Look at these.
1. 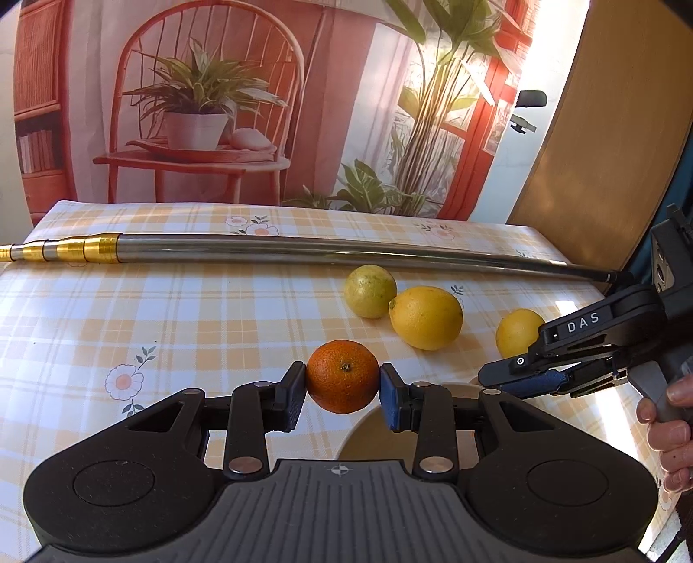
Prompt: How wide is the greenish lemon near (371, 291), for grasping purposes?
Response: 47mm

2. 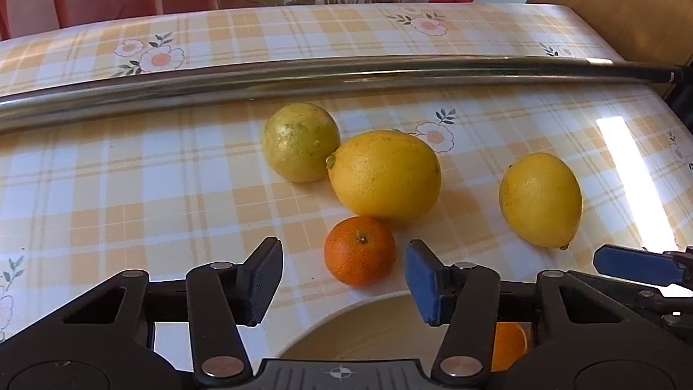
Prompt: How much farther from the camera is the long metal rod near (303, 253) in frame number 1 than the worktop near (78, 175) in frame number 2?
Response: 96mm

